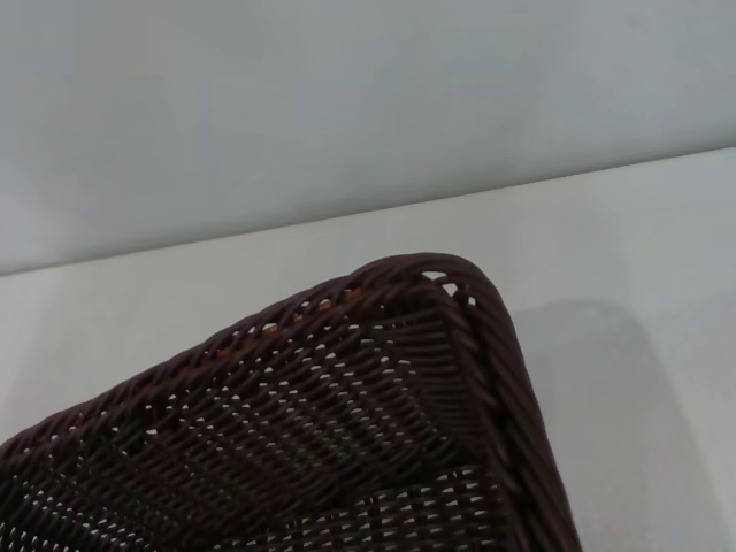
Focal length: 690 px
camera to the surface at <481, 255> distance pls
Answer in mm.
429
